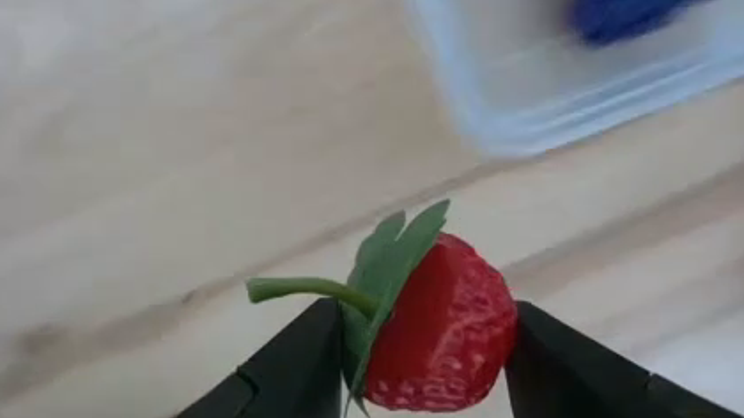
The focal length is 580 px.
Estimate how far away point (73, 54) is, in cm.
18.9
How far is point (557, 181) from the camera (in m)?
0.238
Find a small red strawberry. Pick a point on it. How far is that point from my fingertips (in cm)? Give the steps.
Where the fingertips would meet: at (433, 331), depth ≈ 11.0 cm
Small red strawberry: at (424, 298), depth ≈ 9.7 cm
Ahead = object depth − fingertip depth = 9.7 − 11.0 = -1.3 cm
Right of the fingertips ≈ -0.3 cm
Down from the fingertips ≈ -0.8 cm
Straight-line distance = √(ahead² + right² + down²) = √((-1.3)² + (-0.3)² + (-0.8)²) = 1.6 cm
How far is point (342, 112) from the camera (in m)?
0.212
